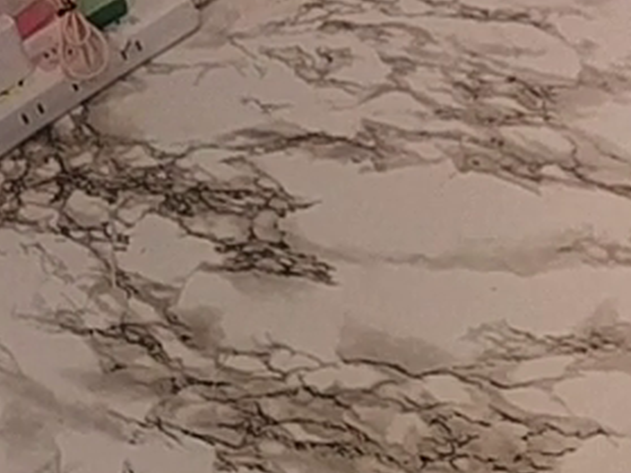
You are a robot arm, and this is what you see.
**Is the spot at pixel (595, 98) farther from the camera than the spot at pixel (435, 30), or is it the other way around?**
spot at pixel (435, 30)

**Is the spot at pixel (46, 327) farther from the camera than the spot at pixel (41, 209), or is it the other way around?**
spot at pixel (41, 209)

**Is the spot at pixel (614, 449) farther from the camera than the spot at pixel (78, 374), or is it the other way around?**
spot at pixel (78, 374)

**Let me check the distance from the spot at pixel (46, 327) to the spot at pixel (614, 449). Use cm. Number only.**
28.6

